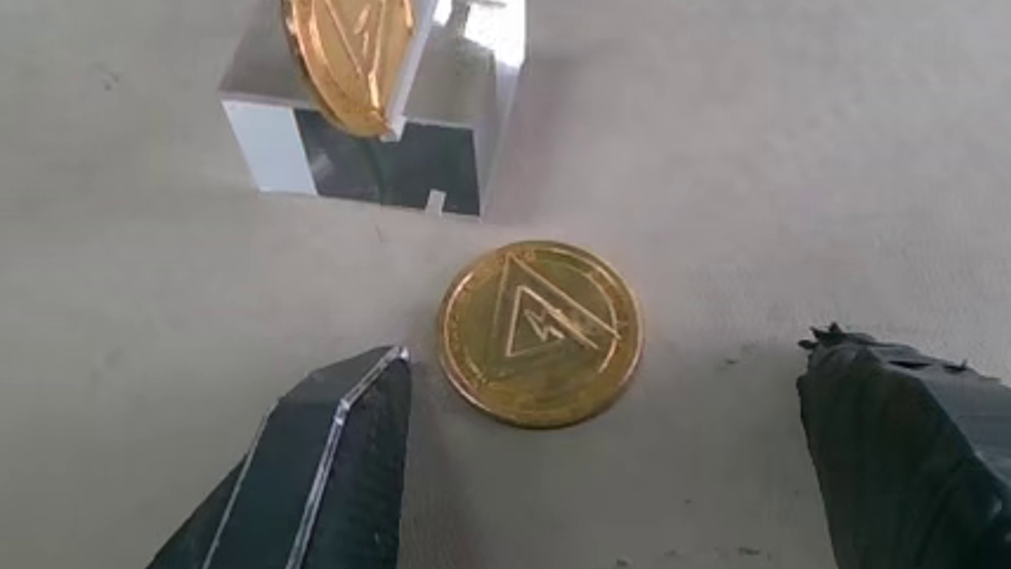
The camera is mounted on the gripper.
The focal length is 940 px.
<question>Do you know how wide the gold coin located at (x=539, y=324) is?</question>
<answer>The width of the gold coin located at (x=539, y=324) is 23 mm.</answer>
